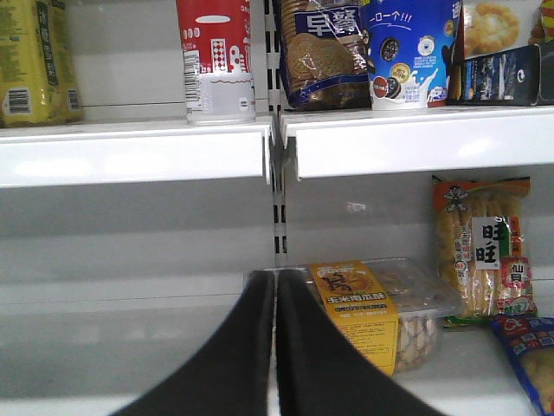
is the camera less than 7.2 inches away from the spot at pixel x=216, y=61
No
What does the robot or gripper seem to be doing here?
It seems to be picking up or placing packaged food on a store-style shelf.
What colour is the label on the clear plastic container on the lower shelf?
Yellow-orange
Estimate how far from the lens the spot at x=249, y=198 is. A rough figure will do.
About 25 inches
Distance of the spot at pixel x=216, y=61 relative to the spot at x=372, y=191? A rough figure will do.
About 15 inches
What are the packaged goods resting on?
White shelves
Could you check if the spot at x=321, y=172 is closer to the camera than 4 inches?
No
